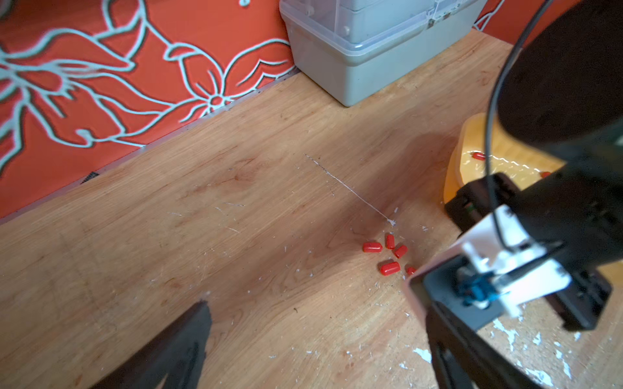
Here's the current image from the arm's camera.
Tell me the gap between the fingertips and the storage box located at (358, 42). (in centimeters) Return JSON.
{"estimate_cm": 34.2}
